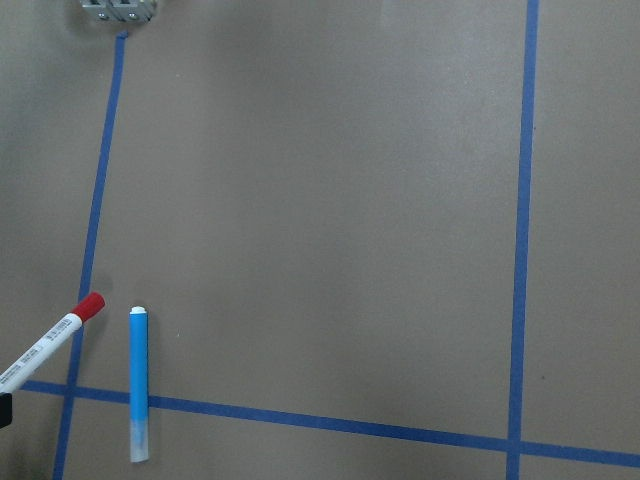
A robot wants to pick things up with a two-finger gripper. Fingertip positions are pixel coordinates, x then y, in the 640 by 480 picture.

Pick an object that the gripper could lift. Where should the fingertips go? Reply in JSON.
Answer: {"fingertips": [[125, 382], [160, 381]]}

